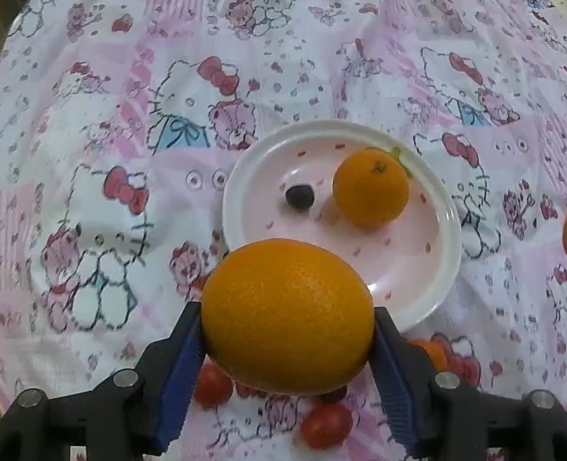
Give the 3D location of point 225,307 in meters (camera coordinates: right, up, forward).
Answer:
(-0.017, -0.022, 0.098)

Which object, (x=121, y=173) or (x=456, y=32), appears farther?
(x=456, y=32)

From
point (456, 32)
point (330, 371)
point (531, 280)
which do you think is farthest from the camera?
point (456, 32)

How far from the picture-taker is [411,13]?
421 mm

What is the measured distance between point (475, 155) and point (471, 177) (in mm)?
31

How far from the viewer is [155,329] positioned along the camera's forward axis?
226 mm

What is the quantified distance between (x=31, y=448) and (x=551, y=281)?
39.9 centimetres

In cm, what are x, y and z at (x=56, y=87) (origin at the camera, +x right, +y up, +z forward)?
(-24.5, 15.2, 28.8)

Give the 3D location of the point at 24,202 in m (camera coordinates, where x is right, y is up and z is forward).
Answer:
(-0.248, 0.025, 0.261)

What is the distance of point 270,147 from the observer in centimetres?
29.2

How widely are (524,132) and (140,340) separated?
1.498 ft

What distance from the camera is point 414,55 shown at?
0.39 meters

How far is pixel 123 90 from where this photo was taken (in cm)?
30.4

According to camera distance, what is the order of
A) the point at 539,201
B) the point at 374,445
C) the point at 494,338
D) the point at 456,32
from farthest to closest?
the point at 456,32 → the point at 539,201 → the point at 494,338 → the point at 374,445

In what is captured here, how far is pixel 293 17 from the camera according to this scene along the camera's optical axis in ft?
1.23

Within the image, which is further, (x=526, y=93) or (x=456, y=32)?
(x=456, y=32)

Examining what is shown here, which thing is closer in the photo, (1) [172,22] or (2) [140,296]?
(2) [140,296]

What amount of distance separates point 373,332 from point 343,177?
180 mm

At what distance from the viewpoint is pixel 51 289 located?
0.22 m

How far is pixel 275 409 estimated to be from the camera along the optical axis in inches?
8.77

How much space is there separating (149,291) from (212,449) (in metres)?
0.12

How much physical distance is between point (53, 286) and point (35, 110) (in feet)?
0.67

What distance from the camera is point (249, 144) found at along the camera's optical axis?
302 millimetres
